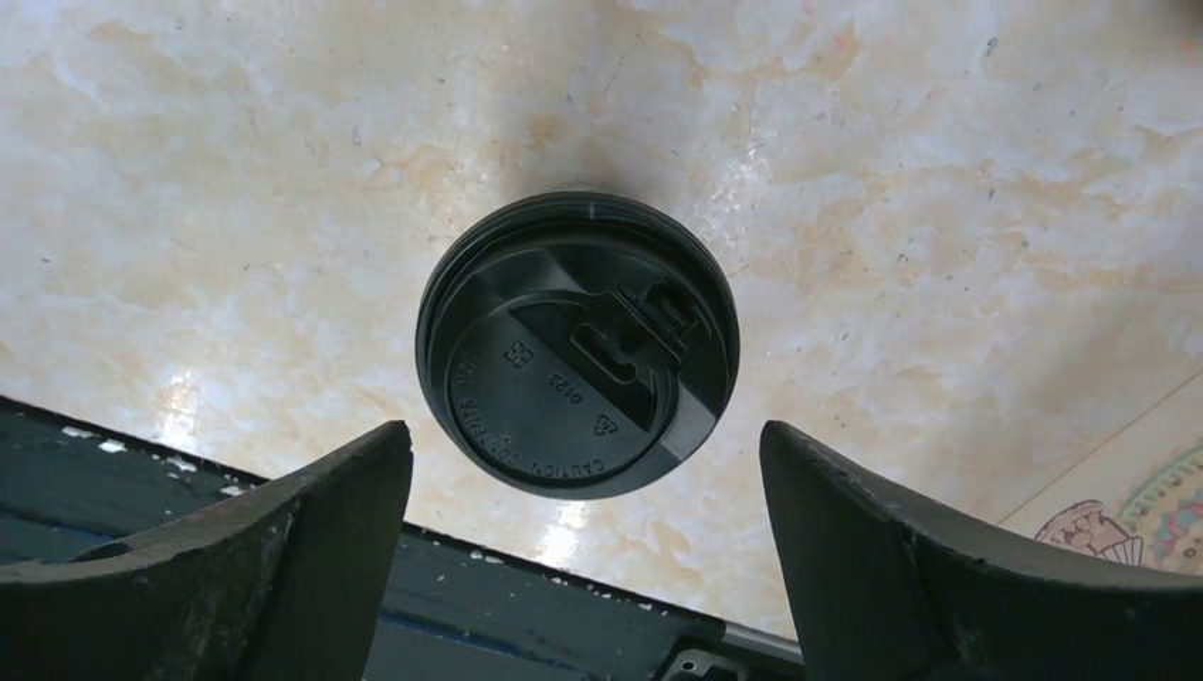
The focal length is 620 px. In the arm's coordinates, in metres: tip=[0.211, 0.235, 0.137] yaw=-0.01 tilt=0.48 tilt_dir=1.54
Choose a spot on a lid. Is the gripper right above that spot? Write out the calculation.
Lid: pixel (578, 332)
Going straight down, the gripper lands at: (586, 398)
Error right in the picture ~ -0.002 m
Error up in the picture ~ 0.019 m
Picture right, in the arm's axes = (cos(yaw), sin(yaw)) = (cos(-0.01), sin(-0.01)) = (1.000, -0.010)
Picture up, in the arm's axes = (-sin(yaw), cos(yaw)) = (0.010, 1.000)
Move = error right * picture right + error up * picture up = -0.002 * (1.000, -0.010) + 0.019 * (0.010, 1.000) = (-0.002, 0.019) m
Goal = tip + move = (0.211, 0.235) + (-0.002, 0.019) = (0.209, 0.254) m
Length of the move = sqrt((-0.002)**2 + 0.019**2) = 0.019 m
Lined up (within 0.02 m)? 0.019 < 0.02, so yes
